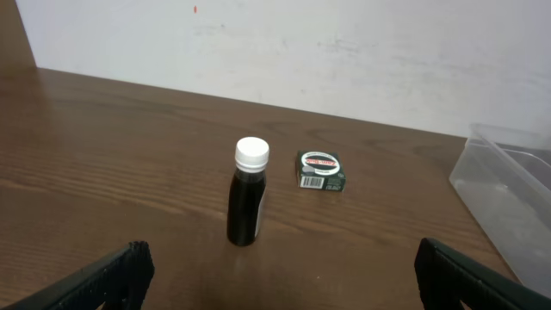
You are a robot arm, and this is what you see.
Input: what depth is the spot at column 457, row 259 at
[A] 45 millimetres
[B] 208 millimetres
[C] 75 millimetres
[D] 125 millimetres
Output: C
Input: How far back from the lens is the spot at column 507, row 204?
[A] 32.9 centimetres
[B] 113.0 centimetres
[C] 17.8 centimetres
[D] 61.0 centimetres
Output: A
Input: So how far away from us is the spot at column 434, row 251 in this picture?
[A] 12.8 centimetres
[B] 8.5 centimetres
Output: B
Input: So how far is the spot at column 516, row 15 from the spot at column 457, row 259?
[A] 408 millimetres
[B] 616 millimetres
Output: B
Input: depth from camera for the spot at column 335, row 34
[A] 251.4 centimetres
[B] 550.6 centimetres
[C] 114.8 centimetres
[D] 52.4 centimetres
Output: D
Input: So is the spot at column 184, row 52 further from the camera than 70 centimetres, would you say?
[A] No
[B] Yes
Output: A
